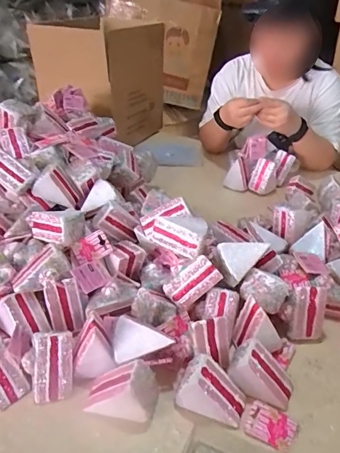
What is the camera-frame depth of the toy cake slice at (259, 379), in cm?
55.3
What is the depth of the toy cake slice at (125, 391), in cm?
52.8
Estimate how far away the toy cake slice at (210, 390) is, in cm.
52.7
